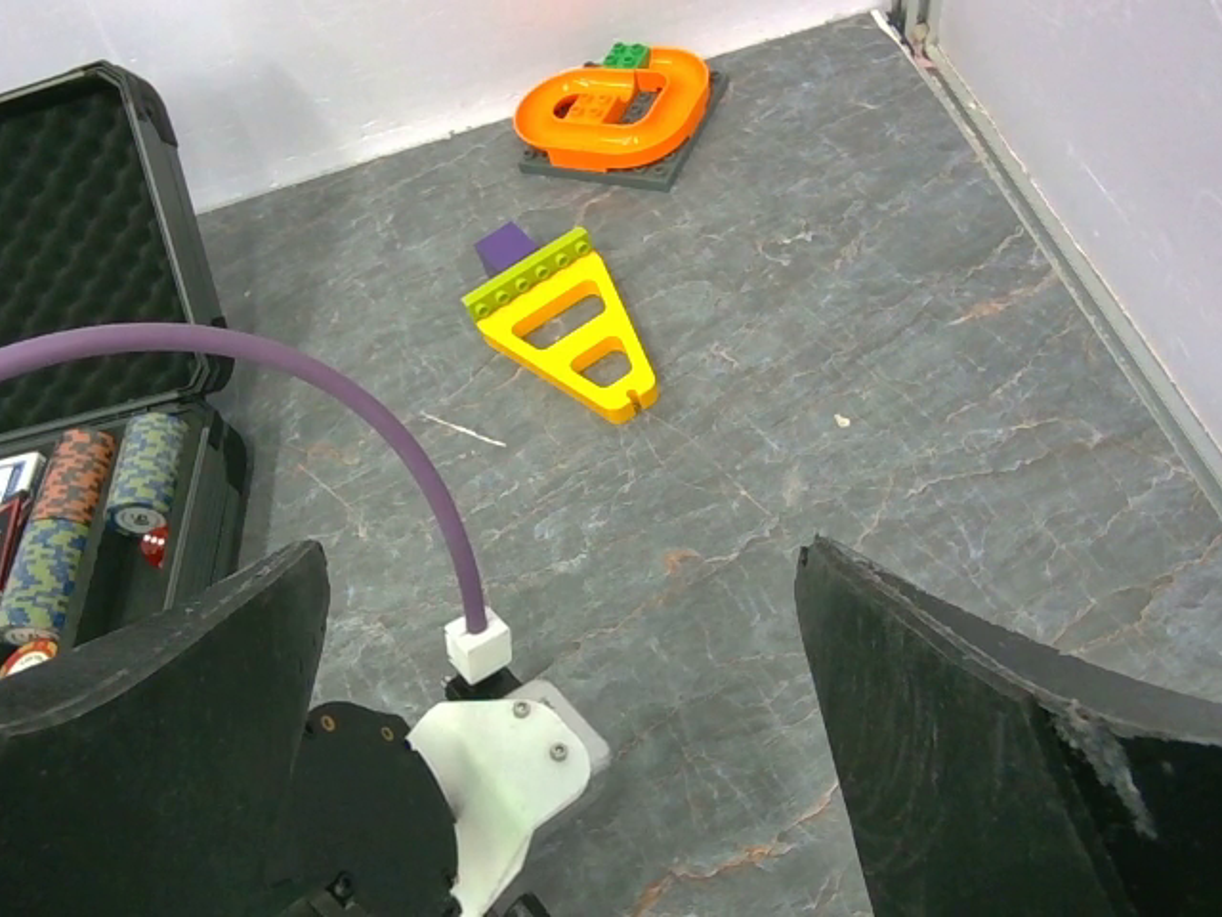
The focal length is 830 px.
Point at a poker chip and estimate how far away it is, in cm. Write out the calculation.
Pixel: (153, 434)
Endpoints: (131, 533), (161, 412)
Apparent size = √((161 - 131)² + (533 - 412)²) = 125 px
Actual size ≈ 7.6 cm
Distance = focal length · actual size / apparent size = 830 · 7.6 / 125 = 50.5 cm
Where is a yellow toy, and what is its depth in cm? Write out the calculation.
Pixel: (558, 276)
Endpoints: (527, 367), (624, 310)
Apparent size = √((624 - 527)² + (367 - 310)²) = 113 px
Actual size ≈ 7.2 cm
Distance = focal length · actual size / apparent size = 830 · 7.2 / 113 = 52.9 cm
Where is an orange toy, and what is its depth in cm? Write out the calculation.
Pixel: (569, 113)
Endpoints: (524, 140), (708, 91)
Apparent size = √((708 - 524)² + (140 - 91)²) = 190 px
Actual size ≈ 14.2 cm
Distance = focal length · actual size / apparent size = 830 · 14.2 / 190 = 62.0 cm
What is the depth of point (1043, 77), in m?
0.540
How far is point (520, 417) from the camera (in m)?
0.523
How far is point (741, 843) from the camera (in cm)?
36.6
